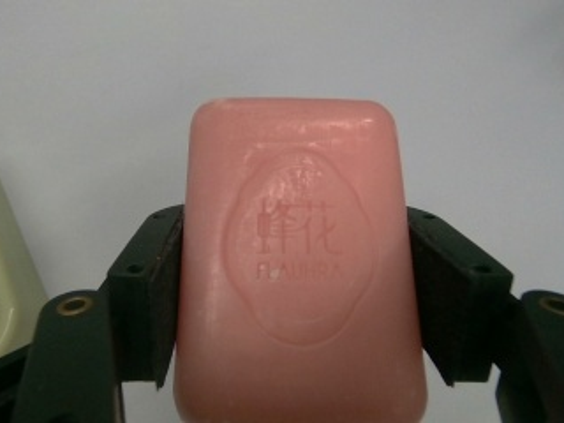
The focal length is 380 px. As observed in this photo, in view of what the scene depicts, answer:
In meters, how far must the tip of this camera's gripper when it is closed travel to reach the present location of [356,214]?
0.04

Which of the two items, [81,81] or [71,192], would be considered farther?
[81,81]

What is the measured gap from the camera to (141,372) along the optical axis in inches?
2.74

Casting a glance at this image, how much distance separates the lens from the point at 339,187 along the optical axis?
81 mm

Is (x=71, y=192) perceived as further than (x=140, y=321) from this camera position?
Yes

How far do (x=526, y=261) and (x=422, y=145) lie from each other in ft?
0.27

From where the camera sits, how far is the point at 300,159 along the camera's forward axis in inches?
3.22

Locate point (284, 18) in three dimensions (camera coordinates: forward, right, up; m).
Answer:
(0.270, 0.001, 0.136)

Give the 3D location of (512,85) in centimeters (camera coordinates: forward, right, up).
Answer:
(26.5, 15.1, 8.3)

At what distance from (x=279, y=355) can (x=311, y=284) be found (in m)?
0.01

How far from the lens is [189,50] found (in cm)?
24.8

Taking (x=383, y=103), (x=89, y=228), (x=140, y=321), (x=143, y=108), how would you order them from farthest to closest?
(x=383, y=103) → (x=143, y=108) → (x=89, y=228) → (x=140, y=321)

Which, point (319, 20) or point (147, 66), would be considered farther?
point (319, 20)

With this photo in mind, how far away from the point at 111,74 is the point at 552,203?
0.27 metres

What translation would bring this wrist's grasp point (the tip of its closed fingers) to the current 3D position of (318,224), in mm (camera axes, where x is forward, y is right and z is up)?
(-35, 8, 5)

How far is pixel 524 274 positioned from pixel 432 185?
0.209 feet

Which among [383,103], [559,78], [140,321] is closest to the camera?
[140,321]

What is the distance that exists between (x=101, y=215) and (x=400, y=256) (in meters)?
0.16

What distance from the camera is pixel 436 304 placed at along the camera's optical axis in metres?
0.08

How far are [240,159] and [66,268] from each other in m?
0.14

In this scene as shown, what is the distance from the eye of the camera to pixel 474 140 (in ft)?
0.79

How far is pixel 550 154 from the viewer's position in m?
0.24

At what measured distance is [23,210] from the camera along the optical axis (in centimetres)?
18.9

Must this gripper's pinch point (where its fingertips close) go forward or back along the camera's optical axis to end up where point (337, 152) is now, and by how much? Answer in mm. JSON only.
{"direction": "back", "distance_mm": 30}

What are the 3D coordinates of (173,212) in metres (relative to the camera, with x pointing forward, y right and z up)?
(0.091, -0.026, 0.000)

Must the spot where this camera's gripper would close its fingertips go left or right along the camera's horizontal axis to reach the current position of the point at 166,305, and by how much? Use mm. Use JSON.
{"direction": "left", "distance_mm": 22}

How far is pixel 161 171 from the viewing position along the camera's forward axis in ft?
0.68
